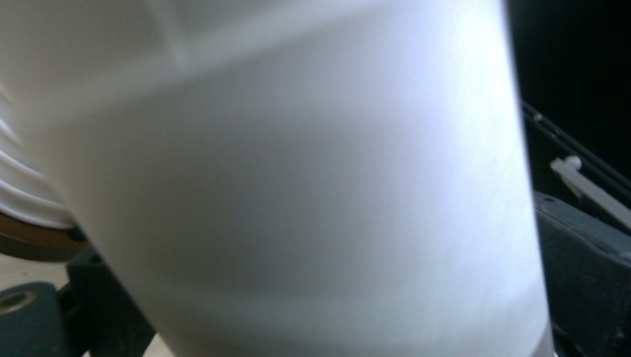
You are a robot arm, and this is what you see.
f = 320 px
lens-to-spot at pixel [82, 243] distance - 6 inches
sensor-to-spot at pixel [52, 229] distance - 6 inches
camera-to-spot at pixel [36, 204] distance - 6 inches
